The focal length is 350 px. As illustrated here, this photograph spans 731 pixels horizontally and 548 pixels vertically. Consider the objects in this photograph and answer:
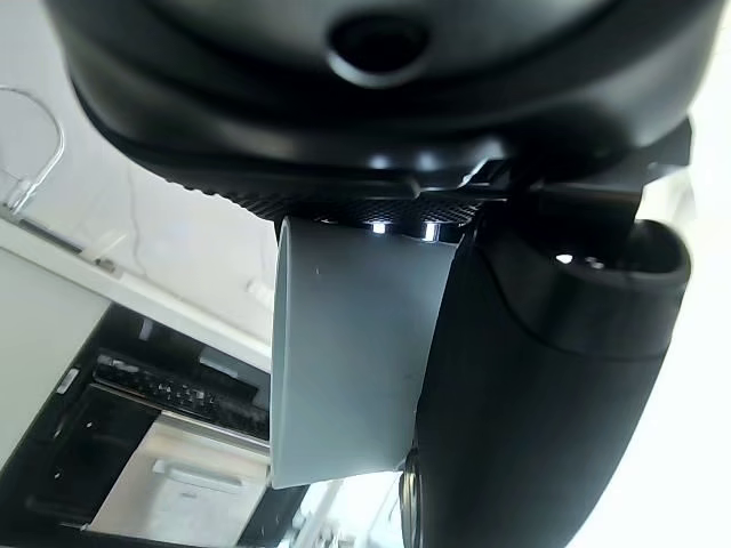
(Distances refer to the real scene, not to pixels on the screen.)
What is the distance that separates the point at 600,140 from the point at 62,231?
1033 mm

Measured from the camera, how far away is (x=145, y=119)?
2.01 inches

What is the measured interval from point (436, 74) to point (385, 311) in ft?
0.19

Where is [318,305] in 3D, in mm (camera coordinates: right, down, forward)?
(-16, 4, 88)

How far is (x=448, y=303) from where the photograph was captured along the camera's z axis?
72 mm

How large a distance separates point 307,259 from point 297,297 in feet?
0.03

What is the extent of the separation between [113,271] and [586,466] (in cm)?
101.7

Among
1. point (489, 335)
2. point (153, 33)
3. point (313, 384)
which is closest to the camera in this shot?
point (153, 33)

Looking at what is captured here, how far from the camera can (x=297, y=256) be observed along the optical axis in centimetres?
8.9

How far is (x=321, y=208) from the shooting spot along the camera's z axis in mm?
85

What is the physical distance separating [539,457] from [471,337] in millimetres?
26

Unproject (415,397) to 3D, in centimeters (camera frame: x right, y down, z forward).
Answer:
(0.9, 2.9, 9.1)

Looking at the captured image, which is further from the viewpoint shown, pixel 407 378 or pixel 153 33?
pixel 407 378

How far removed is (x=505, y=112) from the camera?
0.05m

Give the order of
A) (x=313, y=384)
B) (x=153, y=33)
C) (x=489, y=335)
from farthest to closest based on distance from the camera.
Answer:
(x=313, y=384) → (x=489, y=335) → (x=153, y=33)

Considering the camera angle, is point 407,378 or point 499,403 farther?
point 407,378

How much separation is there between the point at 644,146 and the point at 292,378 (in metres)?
0.08

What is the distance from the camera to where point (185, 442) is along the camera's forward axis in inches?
33.24

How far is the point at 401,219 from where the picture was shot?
0.309ft

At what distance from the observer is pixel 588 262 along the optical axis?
5.6cm

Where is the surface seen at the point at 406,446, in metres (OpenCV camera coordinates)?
(0.006, 0.042, 0.092)

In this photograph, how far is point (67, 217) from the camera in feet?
2.50

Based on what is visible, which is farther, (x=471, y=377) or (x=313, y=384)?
(x=313, y=384)
